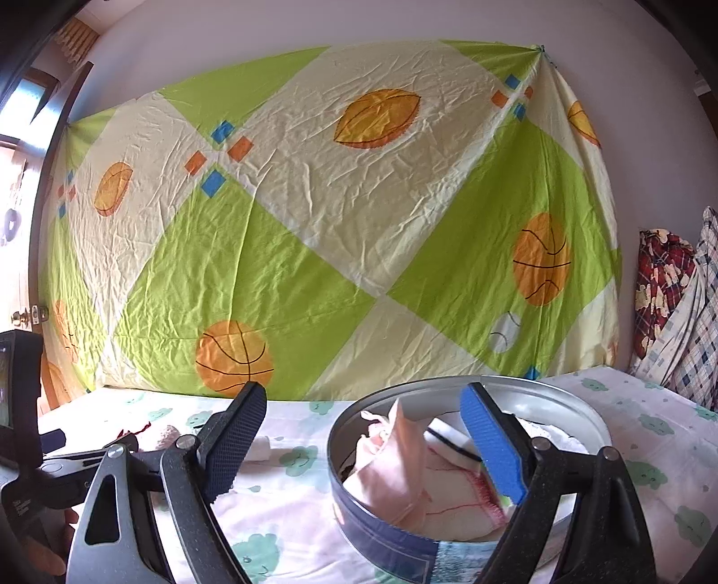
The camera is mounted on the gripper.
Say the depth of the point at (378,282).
About 39.9 cm
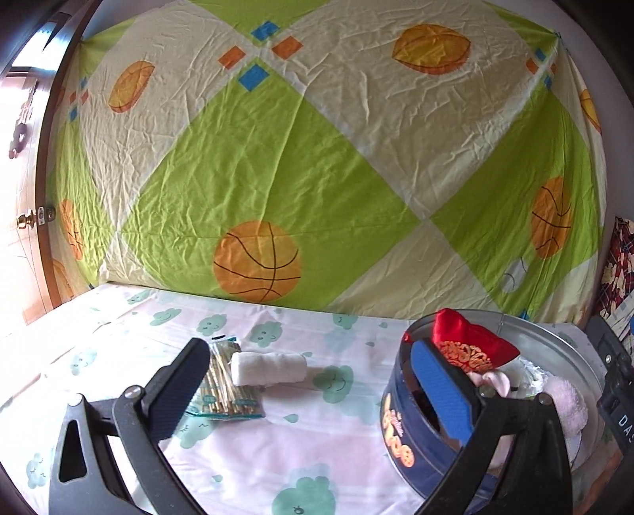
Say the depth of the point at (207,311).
About 39.1 cm
